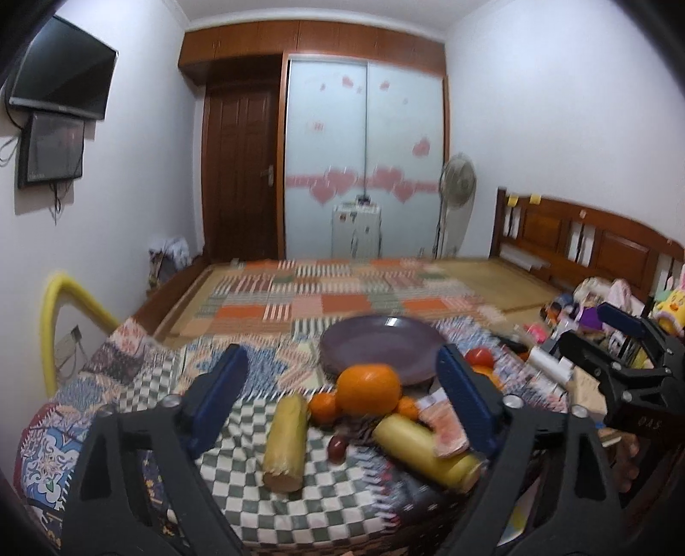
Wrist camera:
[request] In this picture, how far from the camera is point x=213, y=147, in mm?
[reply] Close to 2363 millimeters.
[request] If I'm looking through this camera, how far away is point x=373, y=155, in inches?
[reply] Depth: 84.1 inches.
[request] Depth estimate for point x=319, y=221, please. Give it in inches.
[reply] About 88.7 inches.
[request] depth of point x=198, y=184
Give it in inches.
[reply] It's about 96.7 inches away.
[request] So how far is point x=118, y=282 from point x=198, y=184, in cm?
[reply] Best guess: 167.4 centimeters.
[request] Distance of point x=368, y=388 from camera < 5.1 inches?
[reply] no
